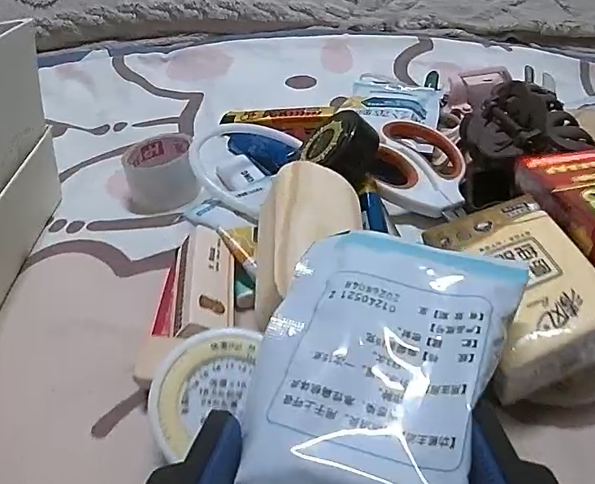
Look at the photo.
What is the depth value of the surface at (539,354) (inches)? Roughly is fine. 6 inches
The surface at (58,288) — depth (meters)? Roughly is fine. 0.23 meters
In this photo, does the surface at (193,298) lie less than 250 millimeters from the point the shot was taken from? Yes
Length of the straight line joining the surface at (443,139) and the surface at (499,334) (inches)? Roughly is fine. 7 inches
